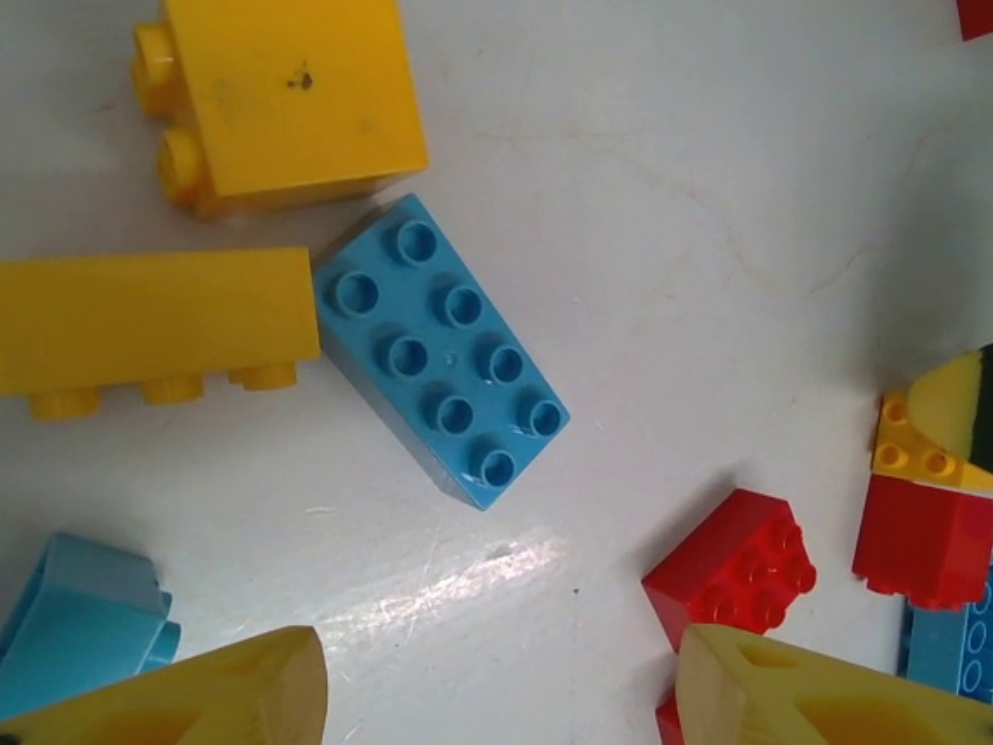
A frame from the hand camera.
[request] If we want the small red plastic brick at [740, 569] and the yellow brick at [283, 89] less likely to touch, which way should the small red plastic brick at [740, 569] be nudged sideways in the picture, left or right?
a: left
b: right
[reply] b
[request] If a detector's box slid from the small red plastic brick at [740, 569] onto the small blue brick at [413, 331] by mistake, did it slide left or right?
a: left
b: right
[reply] a
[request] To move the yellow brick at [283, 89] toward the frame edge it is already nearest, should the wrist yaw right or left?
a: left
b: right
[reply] b
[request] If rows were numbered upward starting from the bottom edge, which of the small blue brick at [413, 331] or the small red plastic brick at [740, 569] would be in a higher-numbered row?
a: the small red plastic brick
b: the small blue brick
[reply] b
